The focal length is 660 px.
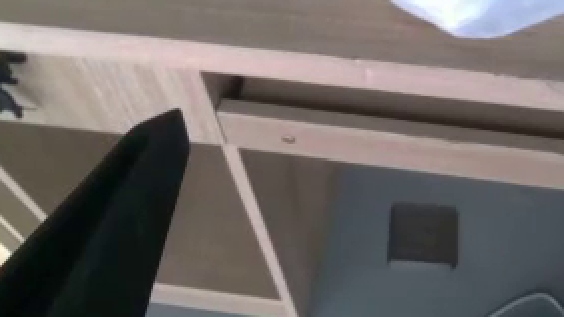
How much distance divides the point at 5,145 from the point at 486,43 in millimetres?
522

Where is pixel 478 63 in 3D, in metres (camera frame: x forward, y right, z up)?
(0.397, 0.122, 0.058)

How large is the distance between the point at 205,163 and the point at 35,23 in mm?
616

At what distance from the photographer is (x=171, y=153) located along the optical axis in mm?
130

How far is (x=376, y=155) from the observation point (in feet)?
1.729

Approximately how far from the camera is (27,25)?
453mm

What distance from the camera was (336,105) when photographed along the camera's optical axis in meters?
0.515

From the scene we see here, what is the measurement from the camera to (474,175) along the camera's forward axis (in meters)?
0.516

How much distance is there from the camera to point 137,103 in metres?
0.530

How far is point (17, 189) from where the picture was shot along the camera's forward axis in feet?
2.485

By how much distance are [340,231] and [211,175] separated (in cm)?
23.1

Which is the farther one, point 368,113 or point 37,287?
point 368,113

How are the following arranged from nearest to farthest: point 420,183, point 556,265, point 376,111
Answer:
point 376,111 → point 556,265 → point 420,183

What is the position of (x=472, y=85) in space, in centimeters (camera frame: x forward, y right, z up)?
(40.0, 11.9, 4.5)

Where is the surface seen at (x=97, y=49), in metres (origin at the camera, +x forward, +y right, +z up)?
(0.453, -0.117, 0.071)

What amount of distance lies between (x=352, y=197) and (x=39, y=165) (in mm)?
527

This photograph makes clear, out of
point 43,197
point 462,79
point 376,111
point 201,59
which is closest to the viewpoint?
point 462,79

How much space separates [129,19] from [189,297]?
0.623m

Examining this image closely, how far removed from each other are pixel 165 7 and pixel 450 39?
0.187 metres

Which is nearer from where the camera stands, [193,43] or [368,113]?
[193,43]

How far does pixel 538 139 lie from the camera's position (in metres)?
0.477

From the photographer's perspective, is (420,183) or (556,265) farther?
(420,183)

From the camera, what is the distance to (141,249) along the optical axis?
115 millimetres
